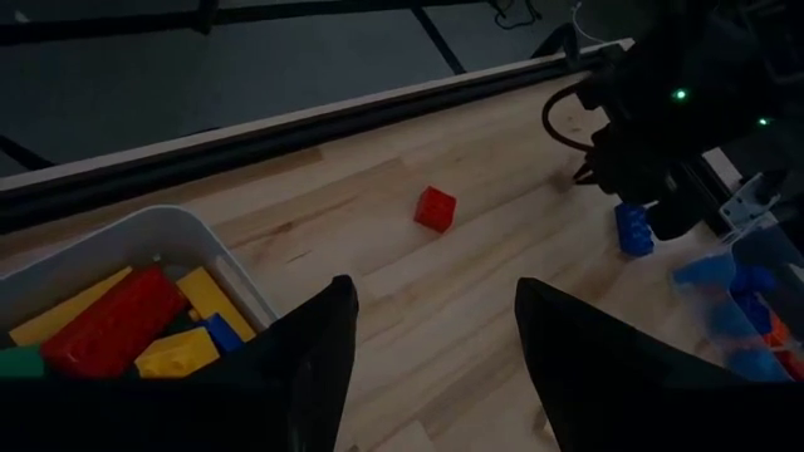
Prompt: teleop check: sideways distance from claw to the white bin at (163, 232) in cm? Return JSON. Positive means right.
Response: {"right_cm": -15.9}

Prompt: how much further does the gripper need to advance to be level with the white bin at (163, 232)
In cm, please. Return JSON.
Response: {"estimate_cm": 13.6}

